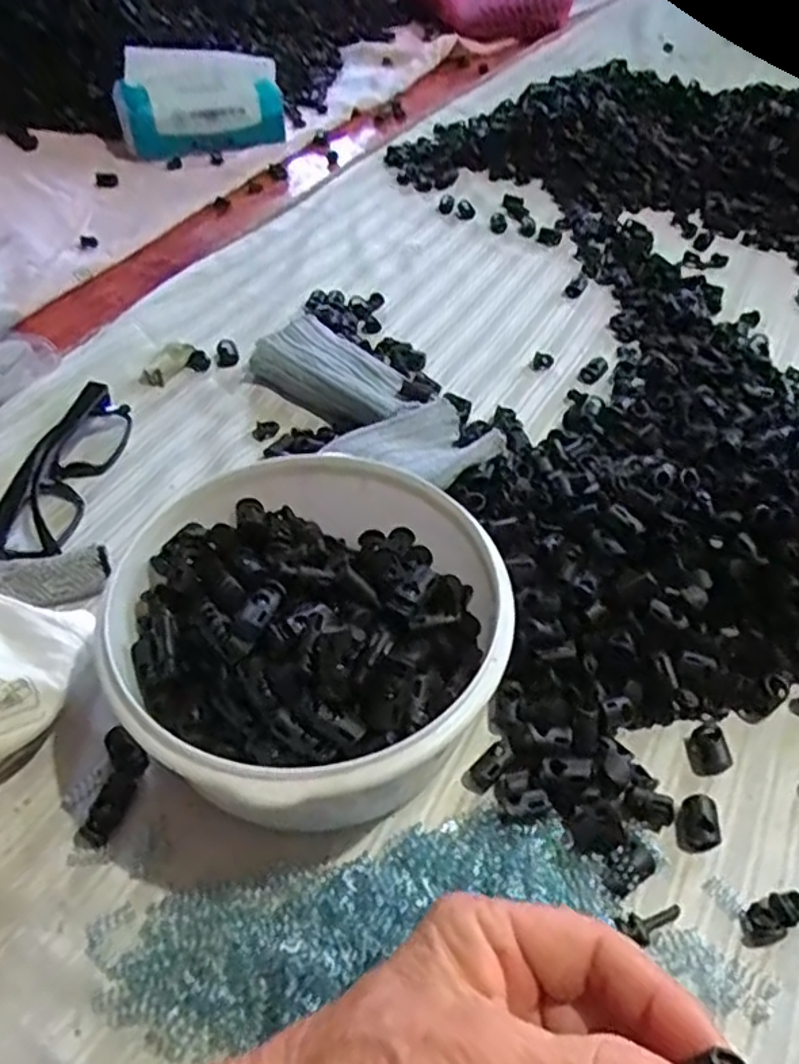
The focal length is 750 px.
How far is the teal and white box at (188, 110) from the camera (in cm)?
75.6
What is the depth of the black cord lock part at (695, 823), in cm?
31.4
